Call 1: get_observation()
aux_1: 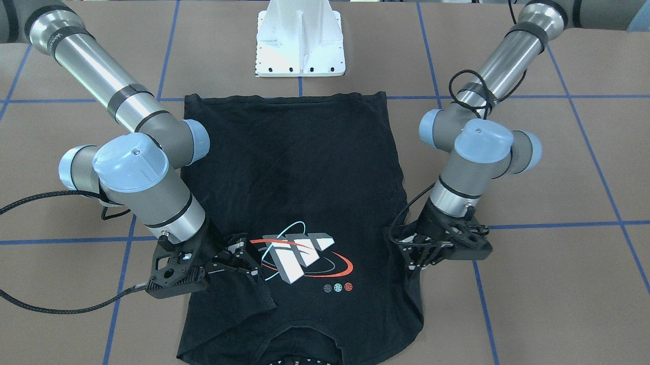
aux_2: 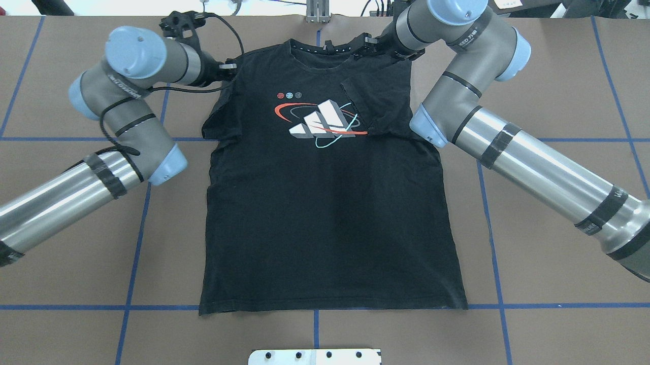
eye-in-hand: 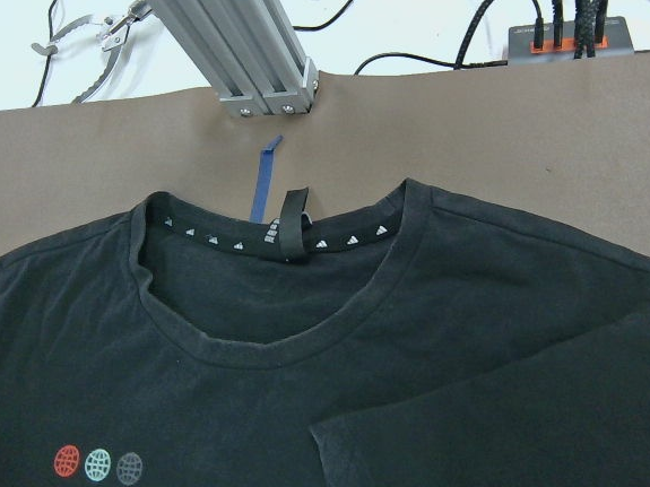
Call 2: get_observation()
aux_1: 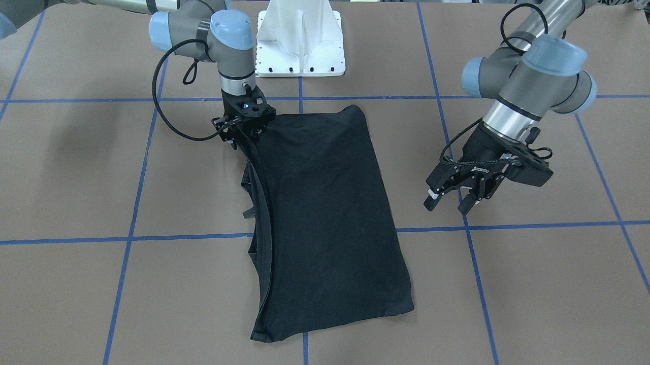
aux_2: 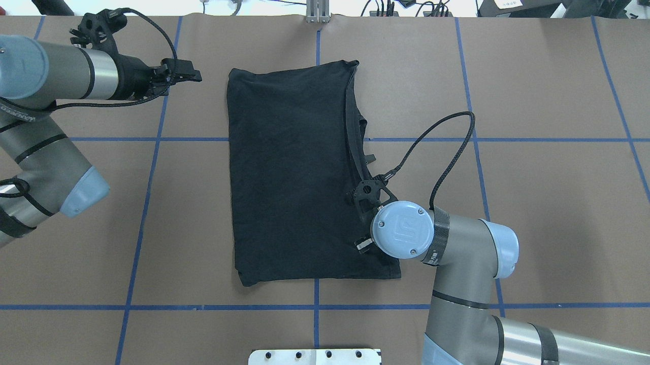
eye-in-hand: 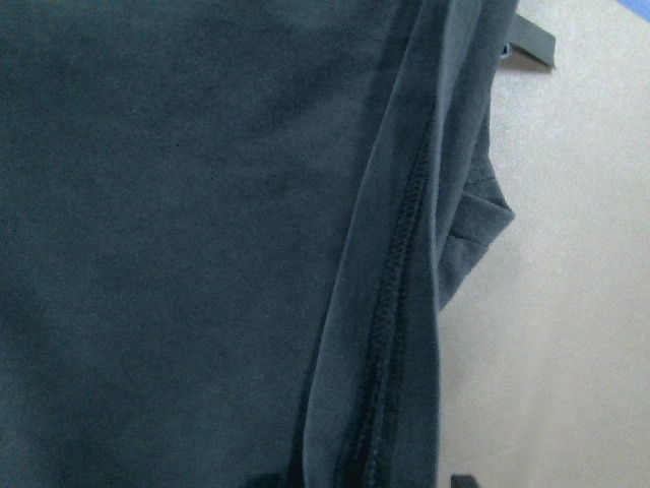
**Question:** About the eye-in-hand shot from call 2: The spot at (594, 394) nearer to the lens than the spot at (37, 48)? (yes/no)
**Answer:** no

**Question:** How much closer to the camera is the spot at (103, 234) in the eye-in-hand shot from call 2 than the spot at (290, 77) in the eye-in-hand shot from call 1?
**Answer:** 0.183m

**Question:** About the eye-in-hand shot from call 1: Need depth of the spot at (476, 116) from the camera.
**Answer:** approximately 0.335m

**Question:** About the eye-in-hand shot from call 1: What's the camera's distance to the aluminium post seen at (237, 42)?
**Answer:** approximately 0.312m

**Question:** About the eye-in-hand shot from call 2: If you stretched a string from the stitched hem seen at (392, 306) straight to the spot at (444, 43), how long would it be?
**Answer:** approximately 0.099m

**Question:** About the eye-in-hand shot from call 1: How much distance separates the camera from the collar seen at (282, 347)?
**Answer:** approximately 0.311m

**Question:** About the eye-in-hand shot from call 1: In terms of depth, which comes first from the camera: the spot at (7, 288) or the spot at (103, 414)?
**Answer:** the spot at (103, 414)

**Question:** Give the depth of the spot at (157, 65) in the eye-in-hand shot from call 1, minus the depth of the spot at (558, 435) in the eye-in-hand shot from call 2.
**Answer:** 0.423m

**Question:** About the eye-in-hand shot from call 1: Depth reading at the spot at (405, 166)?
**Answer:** approximately 0.338m

